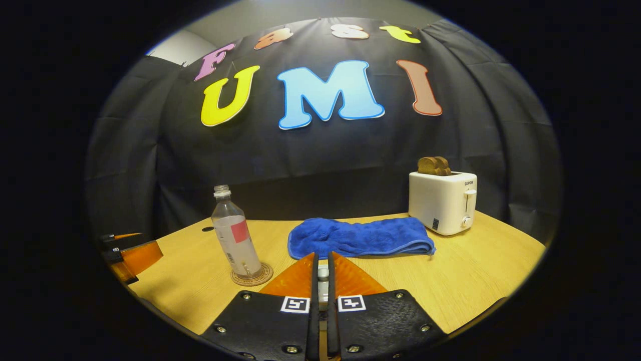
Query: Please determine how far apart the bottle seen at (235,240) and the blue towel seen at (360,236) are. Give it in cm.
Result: Roughly 26.4 cm.
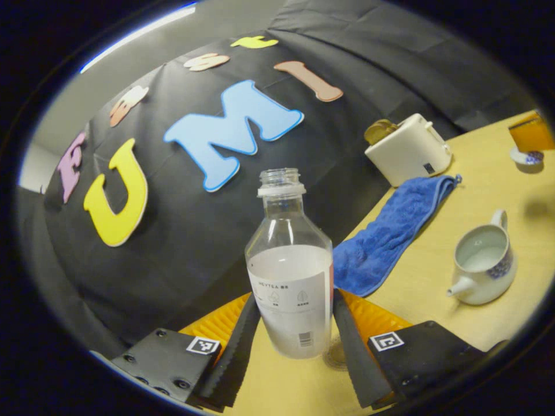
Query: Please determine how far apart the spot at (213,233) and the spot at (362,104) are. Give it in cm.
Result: Roughly 82.3 cm.
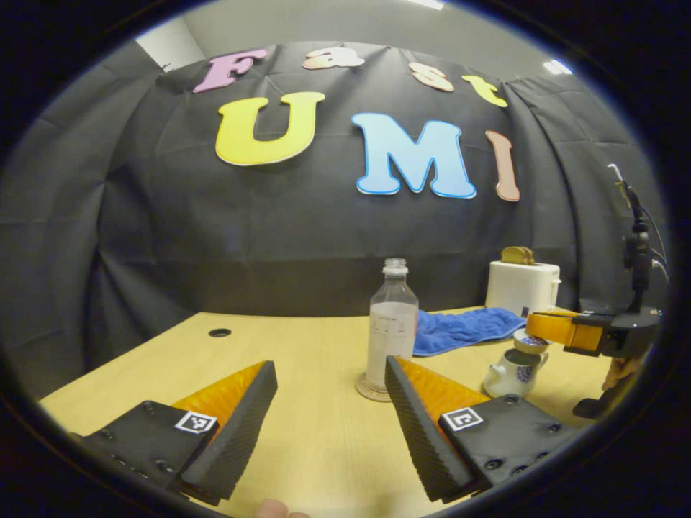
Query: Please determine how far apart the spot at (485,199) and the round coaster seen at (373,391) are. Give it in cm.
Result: Roughly 76.2 cm.
